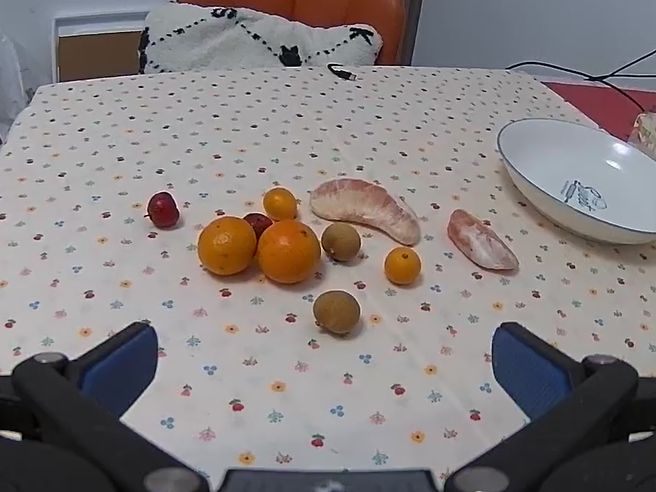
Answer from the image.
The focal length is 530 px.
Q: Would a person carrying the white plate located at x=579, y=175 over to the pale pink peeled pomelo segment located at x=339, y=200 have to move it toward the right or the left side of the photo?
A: left
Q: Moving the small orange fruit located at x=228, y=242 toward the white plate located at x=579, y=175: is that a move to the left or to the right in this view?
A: right
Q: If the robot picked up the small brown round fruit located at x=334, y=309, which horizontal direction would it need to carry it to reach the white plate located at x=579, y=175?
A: right
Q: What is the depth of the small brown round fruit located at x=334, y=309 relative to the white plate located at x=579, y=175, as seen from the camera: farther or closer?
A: closer
